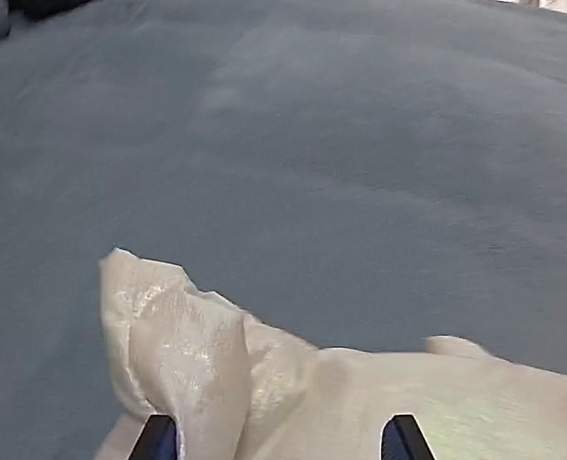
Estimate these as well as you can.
straight-line distance the point at column 374, row 307 to the point at column 75, row 27 (m) = 0.658
camera distance the point at column 558, row 159 minus the point at column 235, row 225 (m) = 0.079
the point at column 458, row 61 distance from the point at column 197, row 145 (m) = 0.358
closest to lens, the point at column 374, row 307 or the point at column 75, row 27 = point at column 374, row 307
the point at column 197, row 145 observed depth (m) = 0.435
